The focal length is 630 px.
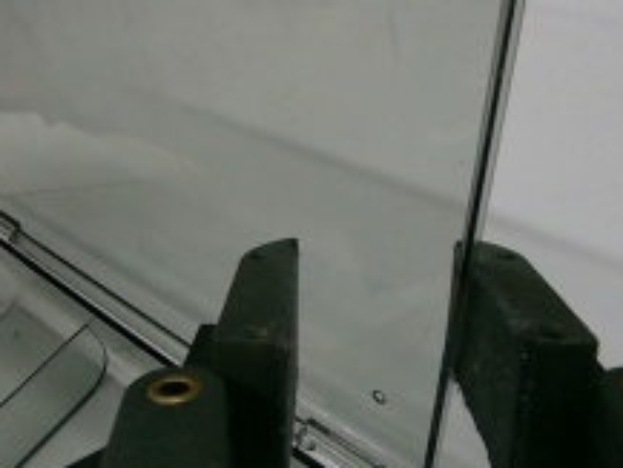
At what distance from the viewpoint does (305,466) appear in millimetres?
117

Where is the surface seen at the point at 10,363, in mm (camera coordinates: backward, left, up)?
(-223, 108, -46)

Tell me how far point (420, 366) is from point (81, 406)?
14.8 centimetres

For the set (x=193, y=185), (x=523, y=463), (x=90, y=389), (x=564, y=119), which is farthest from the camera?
(x=564, y=119)

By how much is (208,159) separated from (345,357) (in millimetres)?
43

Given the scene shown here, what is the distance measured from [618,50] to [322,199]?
0.241 m

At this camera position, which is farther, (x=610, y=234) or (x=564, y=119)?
(x=564, y=119)

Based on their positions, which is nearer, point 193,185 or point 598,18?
point 193,185

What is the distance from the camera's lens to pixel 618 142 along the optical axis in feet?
0.787

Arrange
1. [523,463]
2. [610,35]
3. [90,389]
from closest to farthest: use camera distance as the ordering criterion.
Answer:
[523,463] < [90,389] < [610,35]

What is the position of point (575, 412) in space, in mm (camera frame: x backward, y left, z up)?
(-72, -31, -21)

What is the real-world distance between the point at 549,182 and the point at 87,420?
183 millimetres

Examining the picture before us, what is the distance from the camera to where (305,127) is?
90mm

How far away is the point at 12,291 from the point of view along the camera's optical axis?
0.240 meters

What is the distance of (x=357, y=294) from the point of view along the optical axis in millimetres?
98

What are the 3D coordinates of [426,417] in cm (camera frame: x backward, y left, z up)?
(-10.0, -1.9, -3.0)

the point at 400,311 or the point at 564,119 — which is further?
the point at 564,119

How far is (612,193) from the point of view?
0.223 metres

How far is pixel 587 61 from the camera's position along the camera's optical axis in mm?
277

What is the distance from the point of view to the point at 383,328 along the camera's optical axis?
0.097 m

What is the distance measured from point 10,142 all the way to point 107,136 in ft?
0.193

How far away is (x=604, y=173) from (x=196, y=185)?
170 mm

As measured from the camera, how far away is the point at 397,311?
9.4 centimetres
